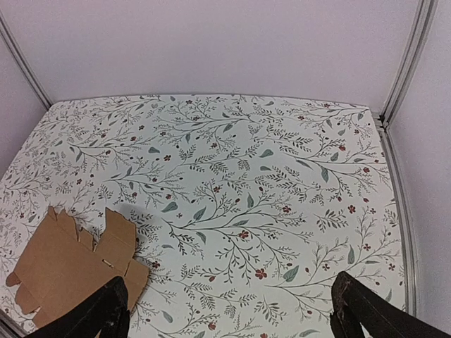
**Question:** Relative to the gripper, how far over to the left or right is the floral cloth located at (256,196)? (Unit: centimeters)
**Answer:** 6 centimeters to the right

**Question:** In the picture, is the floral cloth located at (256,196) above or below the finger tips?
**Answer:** above

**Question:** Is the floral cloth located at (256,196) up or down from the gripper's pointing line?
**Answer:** down

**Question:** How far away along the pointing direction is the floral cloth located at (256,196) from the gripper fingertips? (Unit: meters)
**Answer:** 0.32 meters

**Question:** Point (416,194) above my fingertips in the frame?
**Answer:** yes

